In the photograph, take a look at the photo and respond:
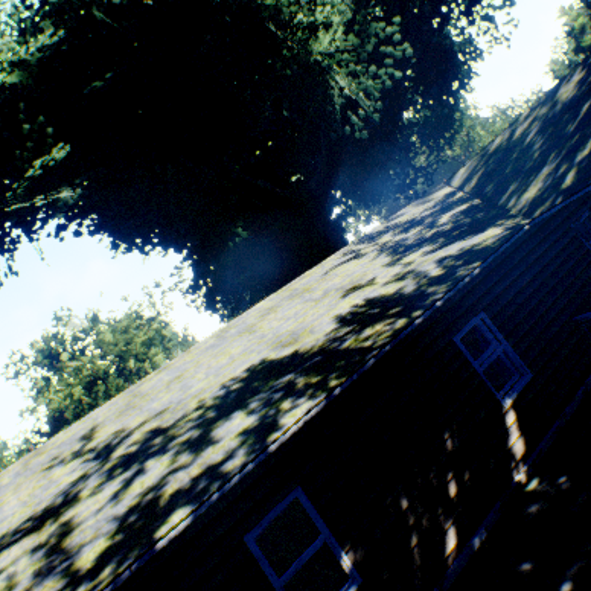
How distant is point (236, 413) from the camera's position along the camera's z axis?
7.83m

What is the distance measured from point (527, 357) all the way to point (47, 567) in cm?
864

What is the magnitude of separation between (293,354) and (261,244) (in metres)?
17.8

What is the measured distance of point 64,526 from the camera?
7.25m

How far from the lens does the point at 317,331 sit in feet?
31.0

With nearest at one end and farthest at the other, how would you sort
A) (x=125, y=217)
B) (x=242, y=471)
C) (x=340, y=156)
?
(x=242, y=471), (x=125, y=217), (x=340, y=156)

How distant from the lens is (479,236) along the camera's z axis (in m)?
9.90

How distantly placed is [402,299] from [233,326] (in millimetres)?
5494

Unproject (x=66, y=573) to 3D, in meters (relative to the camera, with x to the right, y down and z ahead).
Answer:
(-2.57, 3.08, 6.13)

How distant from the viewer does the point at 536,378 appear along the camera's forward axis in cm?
981

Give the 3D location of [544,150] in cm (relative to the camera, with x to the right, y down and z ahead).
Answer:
(581, -340, 1071)

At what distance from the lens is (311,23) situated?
14.6m

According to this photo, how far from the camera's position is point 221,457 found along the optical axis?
677cm

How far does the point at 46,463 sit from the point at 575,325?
1121cm

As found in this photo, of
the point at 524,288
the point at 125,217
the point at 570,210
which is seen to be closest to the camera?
the point at 524,288

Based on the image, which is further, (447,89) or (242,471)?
(447,89)

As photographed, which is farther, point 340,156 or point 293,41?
point 340,156

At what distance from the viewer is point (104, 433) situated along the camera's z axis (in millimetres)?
10096

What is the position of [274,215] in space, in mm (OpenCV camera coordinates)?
(-1084, -4522, 26587)

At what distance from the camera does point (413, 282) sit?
30.6ft

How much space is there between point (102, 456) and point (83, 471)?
0.36 meters

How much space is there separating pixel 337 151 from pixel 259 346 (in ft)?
46.2

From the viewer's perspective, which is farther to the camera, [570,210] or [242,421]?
[570,210]
